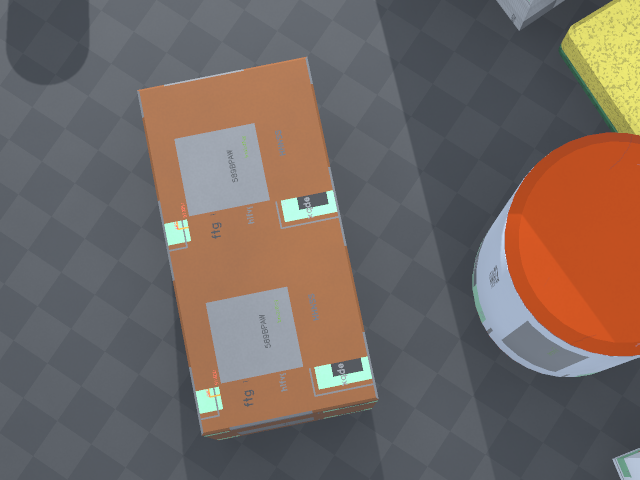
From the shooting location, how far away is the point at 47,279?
1.849 feet

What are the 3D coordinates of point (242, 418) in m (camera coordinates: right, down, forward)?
(-0.026, 0.060, 0.475)

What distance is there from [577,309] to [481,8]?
0.177 metres

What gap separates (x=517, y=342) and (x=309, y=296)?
84mm

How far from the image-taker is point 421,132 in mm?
573

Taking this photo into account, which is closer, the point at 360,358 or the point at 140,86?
the point at 360,358

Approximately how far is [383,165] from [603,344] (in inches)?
5.96

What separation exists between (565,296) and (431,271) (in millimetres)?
118

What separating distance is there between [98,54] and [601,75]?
20.4 centimetres

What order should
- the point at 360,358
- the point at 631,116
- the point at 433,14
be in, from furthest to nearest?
1. the point at 433,14
2. the point at 631,116
3. the point at 360,358

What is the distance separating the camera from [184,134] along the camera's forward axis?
0.491 meters

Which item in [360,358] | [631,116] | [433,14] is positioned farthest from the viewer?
[433,14]

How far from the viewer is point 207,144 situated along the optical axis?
0.491 meters

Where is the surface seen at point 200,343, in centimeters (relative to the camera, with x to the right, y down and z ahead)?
(-4.1, 3.5, 47.9)

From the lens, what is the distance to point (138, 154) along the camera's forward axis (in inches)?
22.51

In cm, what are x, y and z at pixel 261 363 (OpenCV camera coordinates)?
(-2.0, 4.2, 47.8)

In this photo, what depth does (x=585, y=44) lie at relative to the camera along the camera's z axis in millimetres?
550

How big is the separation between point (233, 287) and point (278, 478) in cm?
10.4

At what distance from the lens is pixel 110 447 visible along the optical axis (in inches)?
21.76

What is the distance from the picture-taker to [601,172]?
0.458 metres

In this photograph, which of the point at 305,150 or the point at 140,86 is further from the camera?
the point at 140,86

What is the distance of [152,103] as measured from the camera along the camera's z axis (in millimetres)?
493

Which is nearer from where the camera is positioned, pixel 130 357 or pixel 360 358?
pixel 360 358
